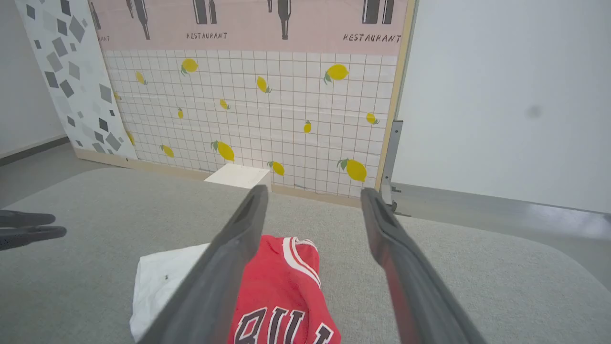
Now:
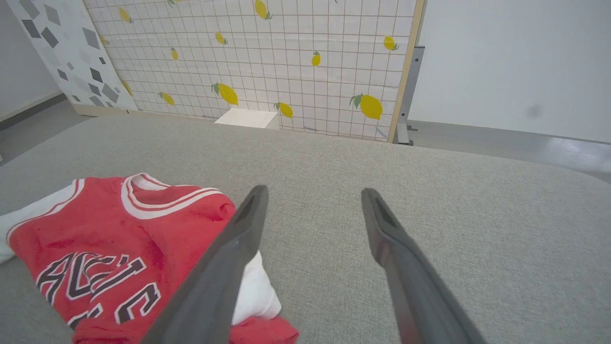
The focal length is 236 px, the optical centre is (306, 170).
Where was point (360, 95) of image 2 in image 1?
[346, 160]
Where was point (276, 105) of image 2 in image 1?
[269, 163]
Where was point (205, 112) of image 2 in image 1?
[201, 166]
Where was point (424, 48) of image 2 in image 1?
[402, 122]
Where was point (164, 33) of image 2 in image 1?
[174, 96]
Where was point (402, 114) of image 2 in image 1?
[385, 177]
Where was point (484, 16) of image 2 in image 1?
[453, 99]
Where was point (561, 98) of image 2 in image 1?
[529, 169]
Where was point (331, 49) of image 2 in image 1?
[320, 120]
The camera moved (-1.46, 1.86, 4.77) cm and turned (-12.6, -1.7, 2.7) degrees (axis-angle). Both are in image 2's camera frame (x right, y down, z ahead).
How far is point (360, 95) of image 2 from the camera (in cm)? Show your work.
Match in image 1: (346, 160)
Lens distortion: small
Without the rotation = (346, 160) rotated by (12.6, 1.7, -2.7) degrees = (353, 104)
Shift in y = 104 - 95 = 9 px, too small to triangulate
Depth ≈ 84.7 cm
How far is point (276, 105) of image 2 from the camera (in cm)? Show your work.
Match in image 1: (269, 163)
Lens distortion: small
Without the rotation = (269, 163) rotated by (12.6, 1.7, -2.7) degrees = (274, 112)
Shift in y = 112 - 105 = 7 px, too small to triangulate
Depth ≈ 96.6 cm
